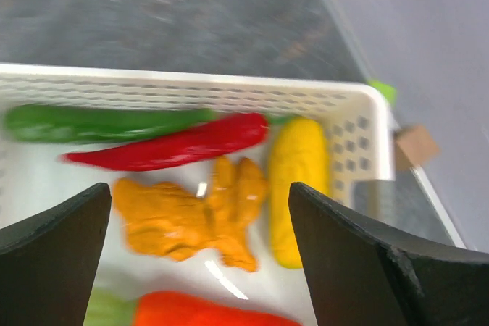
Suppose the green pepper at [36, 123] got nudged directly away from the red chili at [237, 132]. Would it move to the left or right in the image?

left

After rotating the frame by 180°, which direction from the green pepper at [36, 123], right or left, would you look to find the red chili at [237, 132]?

left

